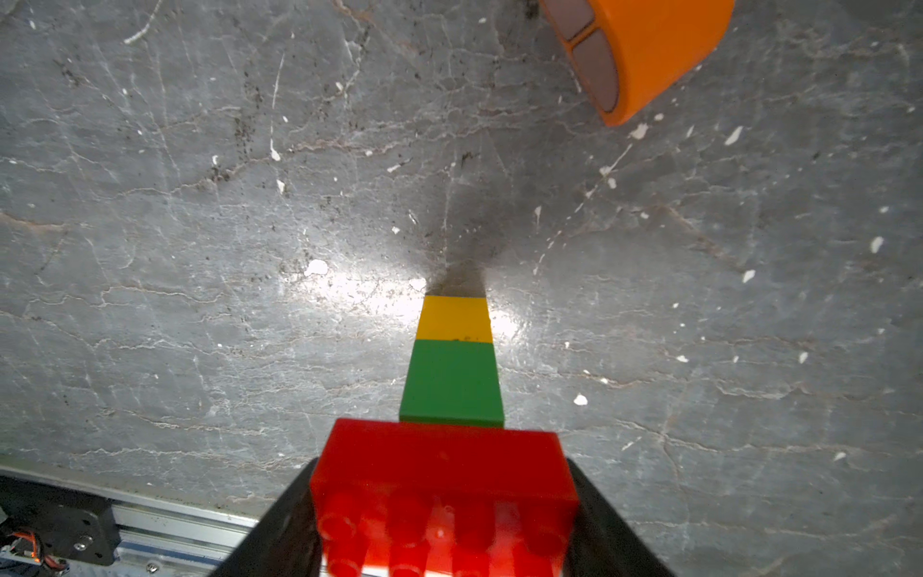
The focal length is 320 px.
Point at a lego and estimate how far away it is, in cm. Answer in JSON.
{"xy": [453, 499], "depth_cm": 7.7}
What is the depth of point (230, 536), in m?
0.256
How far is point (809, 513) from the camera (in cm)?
21.1
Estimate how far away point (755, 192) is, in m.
0.138
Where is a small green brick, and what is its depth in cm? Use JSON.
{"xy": [453, 383], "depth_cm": 11.1}
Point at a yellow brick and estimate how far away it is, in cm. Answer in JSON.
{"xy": [453, 317], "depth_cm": 14.6}
